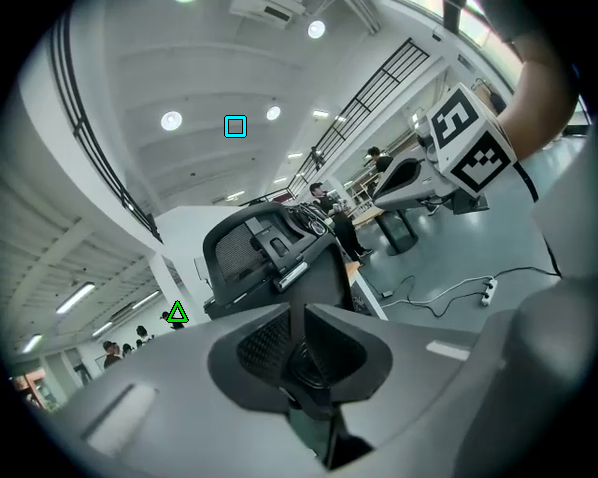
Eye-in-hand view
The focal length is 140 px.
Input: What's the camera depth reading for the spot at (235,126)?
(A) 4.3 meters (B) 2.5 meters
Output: A
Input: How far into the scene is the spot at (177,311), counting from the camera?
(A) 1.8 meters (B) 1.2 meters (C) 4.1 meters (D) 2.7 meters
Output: A
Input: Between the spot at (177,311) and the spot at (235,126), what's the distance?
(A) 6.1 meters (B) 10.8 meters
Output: A
